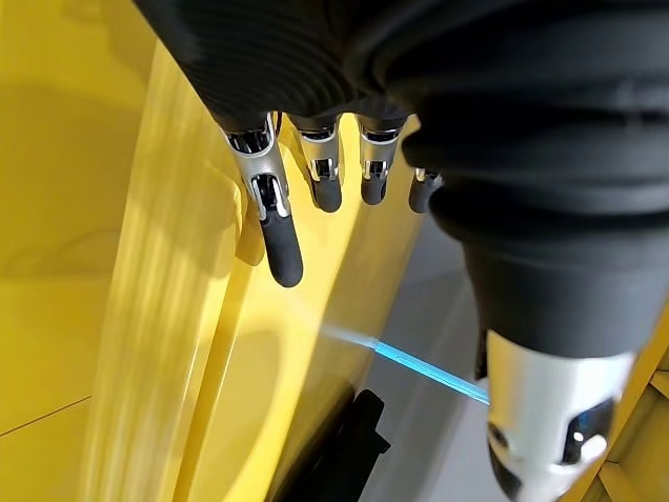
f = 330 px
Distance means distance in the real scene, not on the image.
Euclidean distance point x=276, y=305 to point x=316, y=55 = 12.2 centimetres
point x=276, y=305 z-depth = 16.7 centimetres
nearest to cam (point x=154, y=224|point x=554, y=182) = point x=554, y=182
d(point x=175, y=203, point x=391, y=115) = 7.9 centimetres
point x=191, y=283 or point x=316, y=55 farther away = point x=191, y=283
